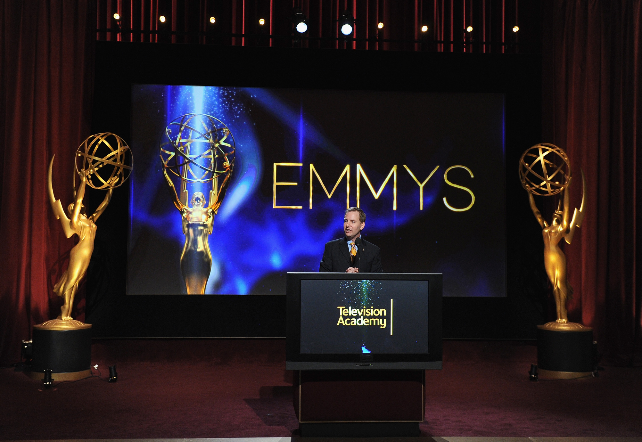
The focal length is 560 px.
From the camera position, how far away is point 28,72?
20.1 feet

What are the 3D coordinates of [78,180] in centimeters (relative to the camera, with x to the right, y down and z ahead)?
(-244, -41, 567)

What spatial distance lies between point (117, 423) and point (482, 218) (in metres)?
4.56

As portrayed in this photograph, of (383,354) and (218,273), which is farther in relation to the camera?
(218,273)

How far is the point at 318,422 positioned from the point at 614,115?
17.1 feet

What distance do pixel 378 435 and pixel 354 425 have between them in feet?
0.50

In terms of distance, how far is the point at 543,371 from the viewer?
216 inches

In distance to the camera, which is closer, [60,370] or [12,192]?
[60,370]

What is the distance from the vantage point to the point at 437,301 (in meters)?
3.22

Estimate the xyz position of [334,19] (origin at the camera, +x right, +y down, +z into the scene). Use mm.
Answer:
(171, -2474, 6886)

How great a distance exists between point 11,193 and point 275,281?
2.97 meters

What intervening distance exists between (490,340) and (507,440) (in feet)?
10.3

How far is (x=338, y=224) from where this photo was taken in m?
6.51

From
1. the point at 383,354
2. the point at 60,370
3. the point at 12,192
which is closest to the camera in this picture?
the point at 383,354

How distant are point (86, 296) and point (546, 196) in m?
5.16

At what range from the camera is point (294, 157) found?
6538mm

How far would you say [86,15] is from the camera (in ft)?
20.8

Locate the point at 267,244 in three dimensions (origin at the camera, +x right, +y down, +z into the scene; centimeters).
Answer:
(-61, 26, 641)

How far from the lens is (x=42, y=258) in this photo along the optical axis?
601cm

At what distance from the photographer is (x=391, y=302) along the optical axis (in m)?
3.20

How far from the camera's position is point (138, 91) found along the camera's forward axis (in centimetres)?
647

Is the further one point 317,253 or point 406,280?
point 317,253

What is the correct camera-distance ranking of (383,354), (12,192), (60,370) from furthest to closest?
(12,192)
(60,370)
(383,354)
